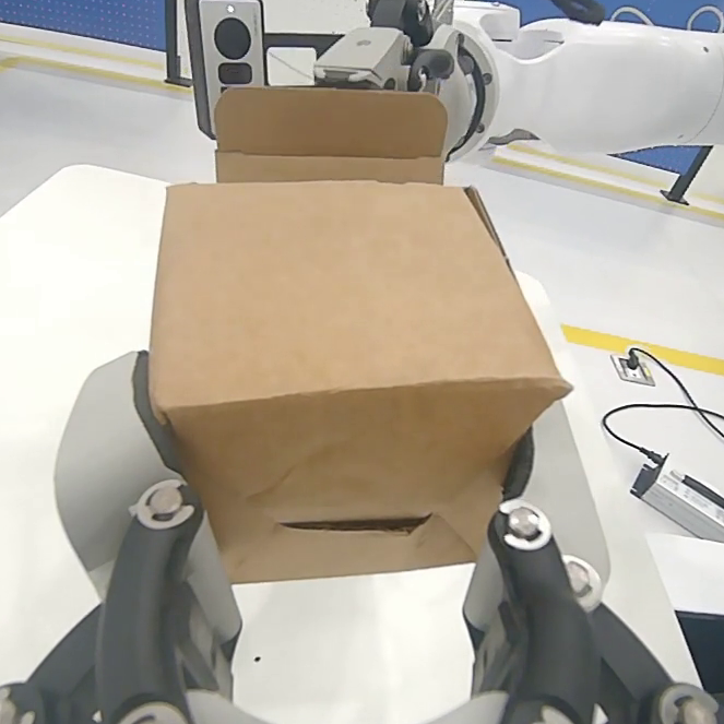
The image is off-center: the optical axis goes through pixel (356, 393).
Operator: Provide the 3D position vector of the power strip in the camera's frame, axes x forward, y left, z up, in inches.
Robot: [46.4, -30.2, -9.4]
